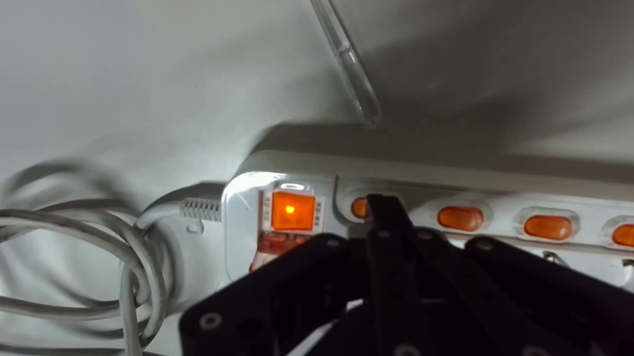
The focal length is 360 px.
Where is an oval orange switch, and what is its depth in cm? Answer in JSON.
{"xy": [461, 218], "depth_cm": 17.6}
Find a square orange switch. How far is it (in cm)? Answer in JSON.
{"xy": [293, 205], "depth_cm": 18.0}
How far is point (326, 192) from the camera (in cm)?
17.6
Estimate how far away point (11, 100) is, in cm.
20.3
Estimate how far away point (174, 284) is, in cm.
24.4
